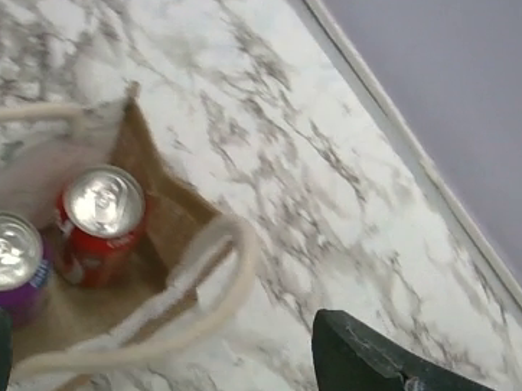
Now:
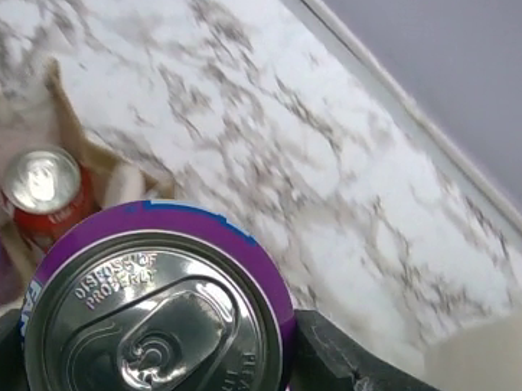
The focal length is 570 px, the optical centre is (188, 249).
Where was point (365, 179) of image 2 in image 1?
[385, 233]
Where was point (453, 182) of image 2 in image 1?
[463, 246]
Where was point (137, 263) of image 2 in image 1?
moved
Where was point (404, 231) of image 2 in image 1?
[417, 288]
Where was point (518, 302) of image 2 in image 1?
[512, 368]
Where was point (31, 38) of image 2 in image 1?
[74, 42]
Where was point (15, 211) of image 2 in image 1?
[73, 230]
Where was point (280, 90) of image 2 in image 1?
[314, 134]
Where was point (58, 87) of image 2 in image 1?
[137, 111]
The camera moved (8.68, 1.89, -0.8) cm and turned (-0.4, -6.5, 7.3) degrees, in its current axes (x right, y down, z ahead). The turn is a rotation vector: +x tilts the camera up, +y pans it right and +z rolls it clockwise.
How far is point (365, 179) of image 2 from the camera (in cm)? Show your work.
In image 1: (385, 233)
Lens distortion: small
With the camera's turn undone = (385, 233) rotated by (0.4, 6.5, -7.3) degrees = (456, 198)
Disparity in x = 456 - 365 = 91 px
Pixels from centre = 456 - 188 = 268 px
Depth = (focal length * move right - pixels from centre * move ahead) / disparity = (570 * 8.68 - 268 * (-0.8)) / 91 = (4947.6 - (-214.4)) / 91 = 5162 / 91 = 56.7 cm
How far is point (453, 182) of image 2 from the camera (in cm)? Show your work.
In image 1: (463, 246)
Lens distortion: small
With the camera's turn undone = (463, 246) rotated by (0.4, 6.5, -7.3) degrees = (545, 200)
Disparity in x = 545 - 453 = 92 px
Pixels from centre = 545 - 188 = 357 px
Depth = (focal length * move right - pixels from centre * move ahead) / disparity = (570 * 8.68 - 357 * (-0.8)) / 92 = (4947.6 - (-285.6)) / 92 = 5233.2 / 92 = 56.9 cm
